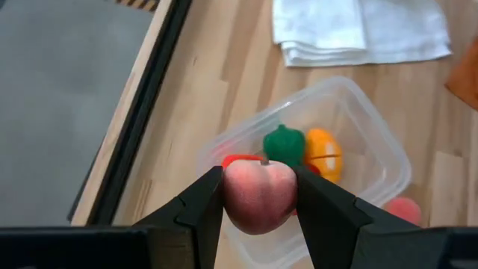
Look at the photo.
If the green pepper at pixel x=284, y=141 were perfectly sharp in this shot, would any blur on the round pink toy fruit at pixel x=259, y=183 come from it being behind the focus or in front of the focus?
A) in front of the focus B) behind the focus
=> A) in front of the focus
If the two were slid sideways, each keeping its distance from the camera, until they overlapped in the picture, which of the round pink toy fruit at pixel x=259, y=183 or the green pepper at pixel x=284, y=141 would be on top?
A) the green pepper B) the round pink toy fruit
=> B) the round pink toy fruit
